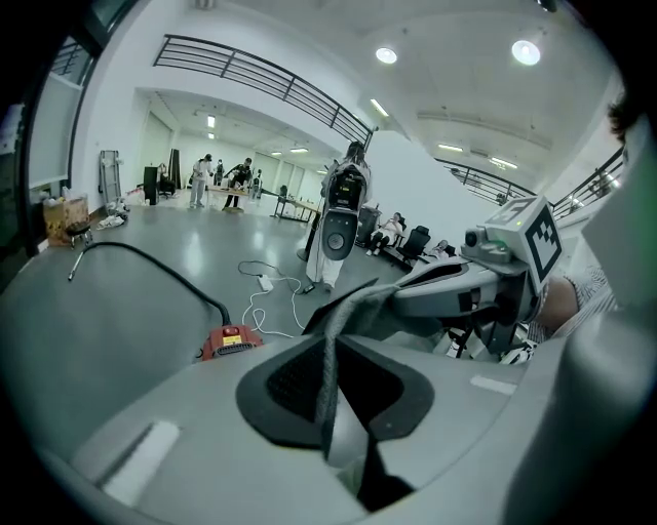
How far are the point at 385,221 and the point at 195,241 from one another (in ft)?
13.826

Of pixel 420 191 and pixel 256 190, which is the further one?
pixel 256 190

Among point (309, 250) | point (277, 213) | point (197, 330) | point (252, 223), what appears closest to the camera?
point (197, 330)

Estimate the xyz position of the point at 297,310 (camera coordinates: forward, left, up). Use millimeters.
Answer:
(1275, 265, -426)

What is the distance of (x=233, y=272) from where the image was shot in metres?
1.415

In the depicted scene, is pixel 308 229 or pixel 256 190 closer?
pixel 308 229

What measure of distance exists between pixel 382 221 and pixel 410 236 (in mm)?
905

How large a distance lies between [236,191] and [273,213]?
4.109 feet

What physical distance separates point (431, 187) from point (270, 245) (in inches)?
160.38

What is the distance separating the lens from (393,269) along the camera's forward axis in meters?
3.366

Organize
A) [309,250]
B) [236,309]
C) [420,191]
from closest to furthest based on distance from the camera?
[236,309] → [309,250] → [420,191]

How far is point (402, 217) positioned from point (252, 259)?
12.222 ft

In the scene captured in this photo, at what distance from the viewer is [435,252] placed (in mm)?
3010

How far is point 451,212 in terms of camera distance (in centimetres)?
314.1

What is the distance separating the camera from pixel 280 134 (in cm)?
379.9

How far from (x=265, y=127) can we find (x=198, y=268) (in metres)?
4.442

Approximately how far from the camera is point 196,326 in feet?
2.545

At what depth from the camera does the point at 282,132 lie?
11.848 feet

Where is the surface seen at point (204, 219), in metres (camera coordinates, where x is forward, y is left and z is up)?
(2.391, 2.293, 0.756)

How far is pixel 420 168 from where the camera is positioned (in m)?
3.469

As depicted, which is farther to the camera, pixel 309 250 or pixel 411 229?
pixel 411 229

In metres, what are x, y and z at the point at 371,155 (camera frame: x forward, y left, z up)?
(4.269, -1.356, 3.339)

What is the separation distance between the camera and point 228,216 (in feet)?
9.743
